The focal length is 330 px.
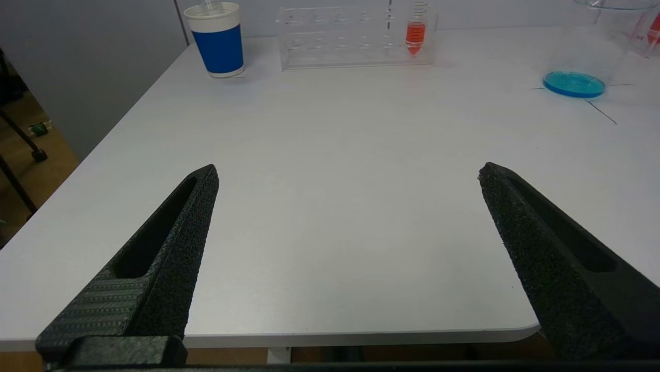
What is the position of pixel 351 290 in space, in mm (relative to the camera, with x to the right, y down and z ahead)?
(18, 77, 239)

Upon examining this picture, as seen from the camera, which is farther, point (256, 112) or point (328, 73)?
point (328, 73)

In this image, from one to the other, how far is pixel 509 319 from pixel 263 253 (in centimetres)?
18.1

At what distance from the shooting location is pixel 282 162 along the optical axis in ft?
1.16

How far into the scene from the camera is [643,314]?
0.06m

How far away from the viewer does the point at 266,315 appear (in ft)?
0.75

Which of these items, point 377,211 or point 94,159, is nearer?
point 377,211

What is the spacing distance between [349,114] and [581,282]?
0.37 m

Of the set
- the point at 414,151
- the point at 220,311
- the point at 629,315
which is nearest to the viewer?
the point at 629,315

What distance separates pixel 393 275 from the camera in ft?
0.81

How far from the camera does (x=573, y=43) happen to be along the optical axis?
0.40 meters

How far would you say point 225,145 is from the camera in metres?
0.38

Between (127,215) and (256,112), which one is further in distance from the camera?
(256,112)

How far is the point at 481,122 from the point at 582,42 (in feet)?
0.52

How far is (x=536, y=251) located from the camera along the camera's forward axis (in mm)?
89

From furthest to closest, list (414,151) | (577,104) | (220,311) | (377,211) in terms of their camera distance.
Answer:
1. (577,104)
2. (414,151)
3. (377,211)
4. (220,311)

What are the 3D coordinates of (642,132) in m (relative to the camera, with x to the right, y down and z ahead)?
(0.346, -0.056, 0.361)

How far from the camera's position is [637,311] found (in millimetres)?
64

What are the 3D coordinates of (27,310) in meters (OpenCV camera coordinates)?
(-0.218, 0.092, 0.240)

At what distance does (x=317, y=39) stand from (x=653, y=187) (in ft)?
1.52

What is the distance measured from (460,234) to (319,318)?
13.3 centimetres

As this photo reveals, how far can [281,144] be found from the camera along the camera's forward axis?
1.244 feet

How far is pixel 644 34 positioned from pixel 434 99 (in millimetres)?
390
